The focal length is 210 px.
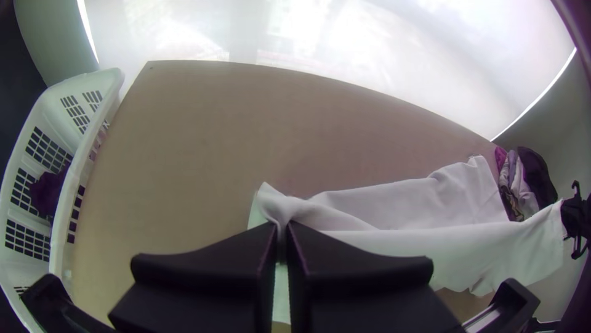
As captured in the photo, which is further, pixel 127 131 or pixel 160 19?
pixel 160 19

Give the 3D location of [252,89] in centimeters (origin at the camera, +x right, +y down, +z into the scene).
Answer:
(-4.8, -13.8, 33.9)

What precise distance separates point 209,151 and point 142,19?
53.3cm

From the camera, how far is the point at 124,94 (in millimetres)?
307

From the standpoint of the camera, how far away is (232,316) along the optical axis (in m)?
0.037

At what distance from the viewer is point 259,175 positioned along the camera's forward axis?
10.82 inches

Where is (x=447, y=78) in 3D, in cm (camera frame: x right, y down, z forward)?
(60.9, -33.5, 53.9)

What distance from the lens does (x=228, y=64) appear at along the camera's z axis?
14.12 inches

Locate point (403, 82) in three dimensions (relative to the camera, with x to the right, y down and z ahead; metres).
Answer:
(0.429, -0.308, 0.605)

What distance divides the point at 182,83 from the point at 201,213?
0.762ft

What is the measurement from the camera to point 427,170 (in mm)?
338

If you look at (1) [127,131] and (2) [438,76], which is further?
(2) [438,76]

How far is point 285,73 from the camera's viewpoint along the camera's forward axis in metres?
0.372

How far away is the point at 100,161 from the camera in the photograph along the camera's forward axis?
238 mm

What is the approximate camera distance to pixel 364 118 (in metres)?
0.356

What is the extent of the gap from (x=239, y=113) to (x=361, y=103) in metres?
0.230

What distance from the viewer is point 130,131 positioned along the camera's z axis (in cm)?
26.8

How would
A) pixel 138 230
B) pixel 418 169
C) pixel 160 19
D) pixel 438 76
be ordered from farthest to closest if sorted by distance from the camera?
pixel 438 76, pixel 160 19, pixel 418 169, pixel 138 230

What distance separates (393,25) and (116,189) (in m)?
0.728

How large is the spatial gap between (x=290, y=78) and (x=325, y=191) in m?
0.219

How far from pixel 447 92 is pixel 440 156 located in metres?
0.468

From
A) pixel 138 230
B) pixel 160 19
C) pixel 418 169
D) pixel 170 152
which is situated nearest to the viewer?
pixel 138 230

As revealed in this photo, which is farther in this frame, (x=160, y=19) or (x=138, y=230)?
(x=160, y=19)
